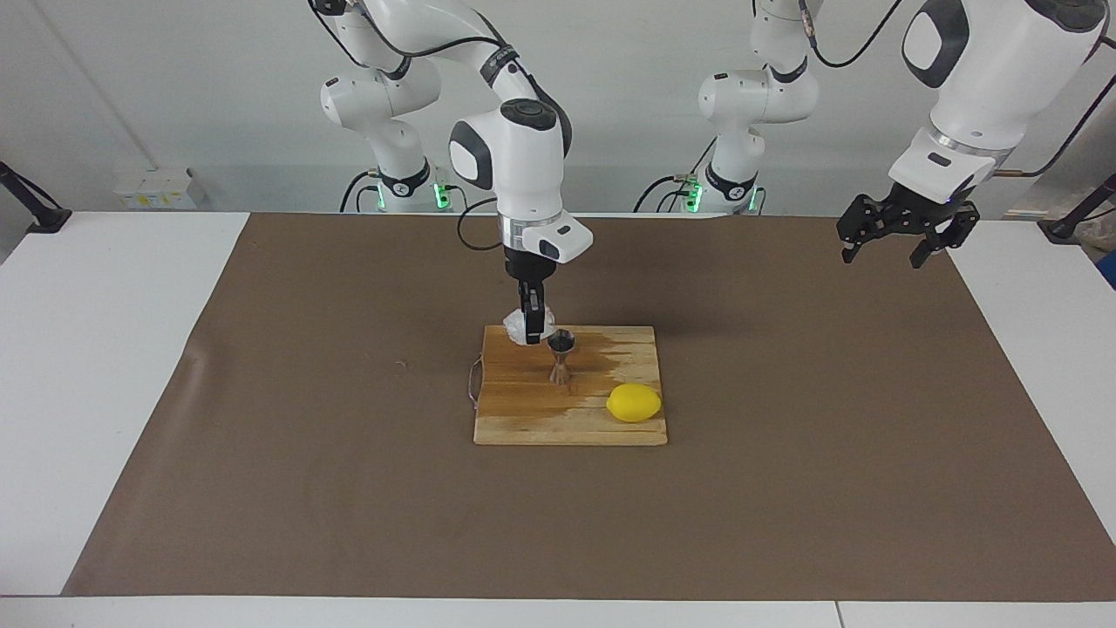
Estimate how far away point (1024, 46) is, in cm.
47.1
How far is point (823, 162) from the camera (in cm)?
192.8
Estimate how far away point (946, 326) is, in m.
1.07
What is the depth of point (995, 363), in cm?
102.5
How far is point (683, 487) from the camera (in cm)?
87.4
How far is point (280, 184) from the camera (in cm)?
195.2
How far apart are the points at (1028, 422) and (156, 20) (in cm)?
225.8
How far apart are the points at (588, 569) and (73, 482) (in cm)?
83.6
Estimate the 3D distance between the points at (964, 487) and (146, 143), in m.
2.41
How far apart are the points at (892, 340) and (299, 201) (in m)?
1.97
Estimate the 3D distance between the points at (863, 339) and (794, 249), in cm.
24.3
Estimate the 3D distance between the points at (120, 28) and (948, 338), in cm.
220.4
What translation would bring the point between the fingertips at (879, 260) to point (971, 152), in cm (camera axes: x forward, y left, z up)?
-19.4, 2.2, 9.1
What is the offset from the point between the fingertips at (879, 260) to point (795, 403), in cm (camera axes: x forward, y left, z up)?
22.5, 1.6, -23.5
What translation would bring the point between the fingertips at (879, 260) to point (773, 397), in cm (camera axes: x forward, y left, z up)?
23.0, 5.3, -22.5
